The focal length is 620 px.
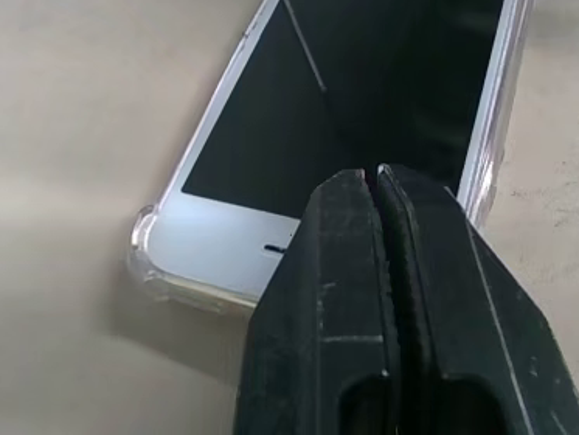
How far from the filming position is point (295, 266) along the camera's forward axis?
7.1 cm

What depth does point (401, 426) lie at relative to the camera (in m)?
0.06

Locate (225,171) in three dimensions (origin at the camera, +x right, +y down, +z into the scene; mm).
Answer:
(-12, -9, 121)

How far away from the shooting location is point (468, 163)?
0.12m

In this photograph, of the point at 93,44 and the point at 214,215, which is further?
the point at 93,44

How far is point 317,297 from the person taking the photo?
0.07 meters

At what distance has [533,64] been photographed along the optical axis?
0.13m

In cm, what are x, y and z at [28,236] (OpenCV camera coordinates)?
(-5.1, 0.4, 12.4)

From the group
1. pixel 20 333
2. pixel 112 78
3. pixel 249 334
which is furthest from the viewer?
pixel 112 78

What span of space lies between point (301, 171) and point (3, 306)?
0.199 ft

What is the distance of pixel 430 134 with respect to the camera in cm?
11.9

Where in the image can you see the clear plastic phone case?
(143, 246)

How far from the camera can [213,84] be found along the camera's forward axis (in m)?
0.14

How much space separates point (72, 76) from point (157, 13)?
2.6 centimetres

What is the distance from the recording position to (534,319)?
64mm
